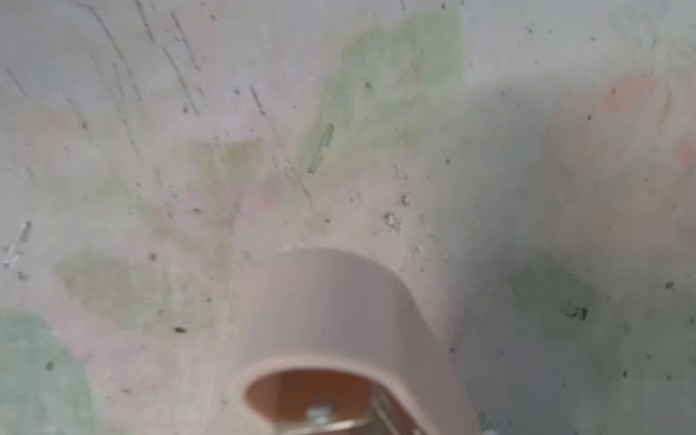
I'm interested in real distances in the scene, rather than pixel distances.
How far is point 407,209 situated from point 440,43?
39mm

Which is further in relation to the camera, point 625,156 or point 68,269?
point 68,269

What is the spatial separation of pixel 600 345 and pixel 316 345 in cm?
7.9

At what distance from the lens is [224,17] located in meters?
0.17

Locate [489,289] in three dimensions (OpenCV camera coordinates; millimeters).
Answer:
(33, 16, 126)

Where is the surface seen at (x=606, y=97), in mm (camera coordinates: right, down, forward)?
(60, -27, 123)

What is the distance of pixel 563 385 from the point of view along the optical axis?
11.5cm

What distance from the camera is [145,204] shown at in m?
0.17

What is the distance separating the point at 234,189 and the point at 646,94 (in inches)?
4.08

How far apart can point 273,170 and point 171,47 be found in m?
0.04

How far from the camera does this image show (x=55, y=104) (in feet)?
0.59

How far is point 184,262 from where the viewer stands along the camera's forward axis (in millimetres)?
158

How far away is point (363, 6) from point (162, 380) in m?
0.10

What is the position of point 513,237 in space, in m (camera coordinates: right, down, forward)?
(0.039, 0.004, 0.126)

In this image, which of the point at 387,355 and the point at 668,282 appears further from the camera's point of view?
the point at 668,282

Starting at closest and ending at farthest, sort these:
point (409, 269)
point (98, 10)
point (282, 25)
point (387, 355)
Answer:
point (387, 355), point (409, 269), point (282, 25), point (98, 10)

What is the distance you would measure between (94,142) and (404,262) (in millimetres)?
88

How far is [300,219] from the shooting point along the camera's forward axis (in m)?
0.15

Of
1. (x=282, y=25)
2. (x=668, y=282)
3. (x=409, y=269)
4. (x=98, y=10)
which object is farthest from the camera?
(x=98, y=10)

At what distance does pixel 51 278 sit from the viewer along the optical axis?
17.2 cm

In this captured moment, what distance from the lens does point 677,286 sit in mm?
109

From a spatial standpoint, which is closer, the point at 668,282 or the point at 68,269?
the point at 668,282

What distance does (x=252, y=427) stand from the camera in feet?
0.47
